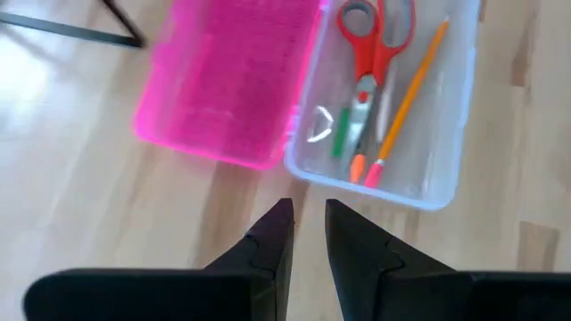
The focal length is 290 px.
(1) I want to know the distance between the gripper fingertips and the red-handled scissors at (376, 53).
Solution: The red-handled scissors at (376, 53) is located 21 centimetres from the end effector's fingertips.
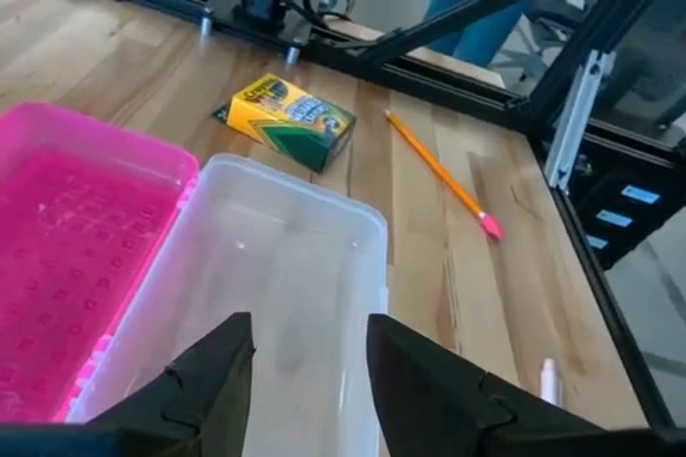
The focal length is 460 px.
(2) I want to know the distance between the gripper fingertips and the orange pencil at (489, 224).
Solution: The orange pencil at (489, 224) is located 35 centimetres from the end effector's fingertips.
